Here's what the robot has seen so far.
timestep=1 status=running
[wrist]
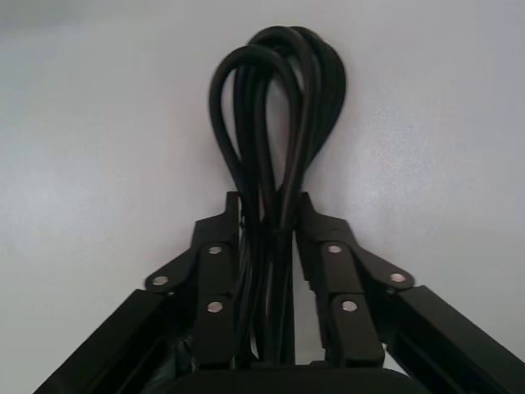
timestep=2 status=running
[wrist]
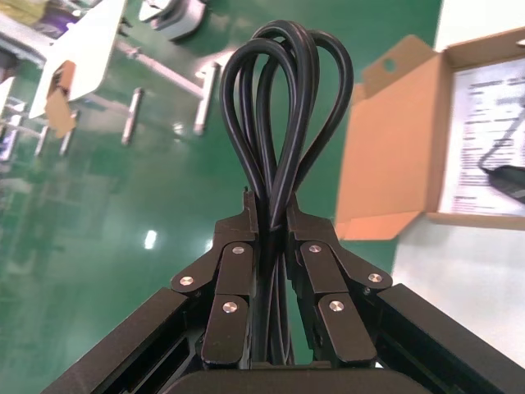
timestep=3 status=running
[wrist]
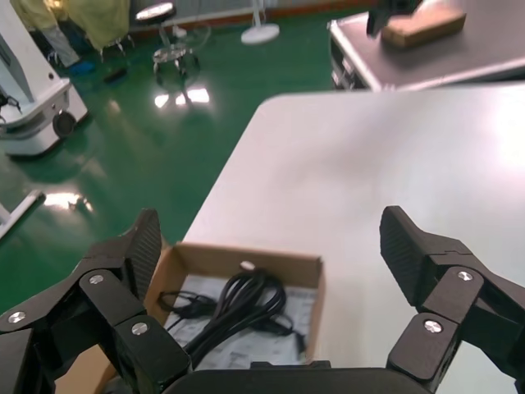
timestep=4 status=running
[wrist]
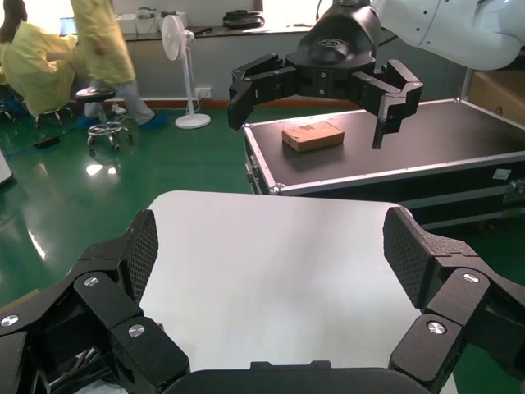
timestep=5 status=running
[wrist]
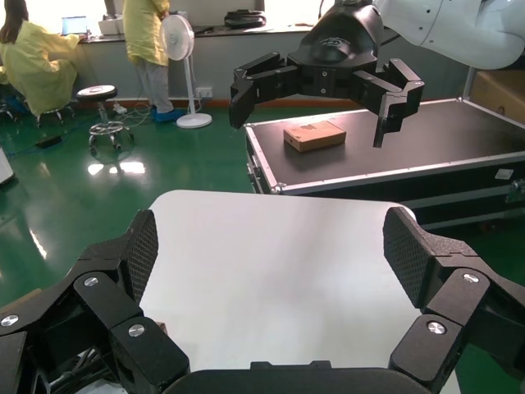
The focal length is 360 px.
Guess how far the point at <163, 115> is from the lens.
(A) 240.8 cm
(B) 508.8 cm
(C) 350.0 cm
(C)
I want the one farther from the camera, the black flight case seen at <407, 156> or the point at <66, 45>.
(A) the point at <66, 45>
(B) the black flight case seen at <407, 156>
(A)
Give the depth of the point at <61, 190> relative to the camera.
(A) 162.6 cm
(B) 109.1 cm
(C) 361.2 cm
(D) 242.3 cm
(D)
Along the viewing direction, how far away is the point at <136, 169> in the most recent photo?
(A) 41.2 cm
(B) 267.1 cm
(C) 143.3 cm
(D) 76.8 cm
(B)
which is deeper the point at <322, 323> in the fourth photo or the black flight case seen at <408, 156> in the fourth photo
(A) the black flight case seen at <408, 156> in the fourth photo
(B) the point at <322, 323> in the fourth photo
(A)
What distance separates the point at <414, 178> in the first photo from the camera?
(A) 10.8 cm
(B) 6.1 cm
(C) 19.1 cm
(C)
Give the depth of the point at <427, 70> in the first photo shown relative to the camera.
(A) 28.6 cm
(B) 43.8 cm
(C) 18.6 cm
(C)
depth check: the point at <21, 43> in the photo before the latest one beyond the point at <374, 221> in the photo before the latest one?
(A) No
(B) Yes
(B)
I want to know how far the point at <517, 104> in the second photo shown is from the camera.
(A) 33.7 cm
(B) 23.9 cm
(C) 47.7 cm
(C)
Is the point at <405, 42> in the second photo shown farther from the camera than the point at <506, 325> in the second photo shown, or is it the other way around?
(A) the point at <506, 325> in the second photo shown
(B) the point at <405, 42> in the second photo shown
(B)
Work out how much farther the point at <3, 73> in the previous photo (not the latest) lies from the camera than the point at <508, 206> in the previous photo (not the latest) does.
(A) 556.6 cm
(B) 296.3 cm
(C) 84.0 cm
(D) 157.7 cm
(D)
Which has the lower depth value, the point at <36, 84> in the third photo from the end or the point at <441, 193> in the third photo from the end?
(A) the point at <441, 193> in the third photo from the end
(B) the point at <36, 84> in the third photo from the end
(A)
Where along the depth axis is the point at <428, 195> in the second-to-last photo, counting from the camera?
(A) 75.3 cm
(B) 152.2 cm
(B)
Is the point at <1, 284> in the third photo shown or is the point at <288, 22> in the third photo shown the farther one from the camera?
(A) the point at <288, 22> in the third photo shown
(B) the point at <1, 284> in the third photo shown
(A)
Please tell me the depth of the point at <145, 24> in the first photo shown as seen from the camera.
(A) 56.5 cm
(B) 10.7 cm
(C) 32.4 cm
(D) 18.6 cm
(D)
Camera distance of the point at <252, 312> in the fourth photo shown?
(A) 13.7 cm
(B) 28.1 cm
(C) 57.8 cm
(C)
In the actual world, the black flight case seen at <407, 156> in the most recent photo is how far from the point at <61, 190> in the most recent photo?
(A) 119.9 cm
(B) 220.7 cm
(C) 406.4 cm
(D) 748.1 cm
(B)
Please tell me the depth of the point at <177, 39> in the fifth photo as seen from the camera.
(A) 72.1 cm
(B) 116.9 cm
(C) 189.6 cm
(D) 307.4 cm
(D)
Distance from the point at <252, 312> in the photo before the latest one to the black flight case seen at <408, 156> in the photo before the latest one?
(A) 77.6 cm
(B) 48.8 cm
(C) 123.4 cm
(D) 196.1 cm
(C)
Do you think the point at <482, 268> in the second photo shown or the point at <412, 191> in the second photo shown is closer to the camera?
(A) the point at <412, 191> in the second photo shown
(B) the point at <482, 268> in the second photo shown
(B)
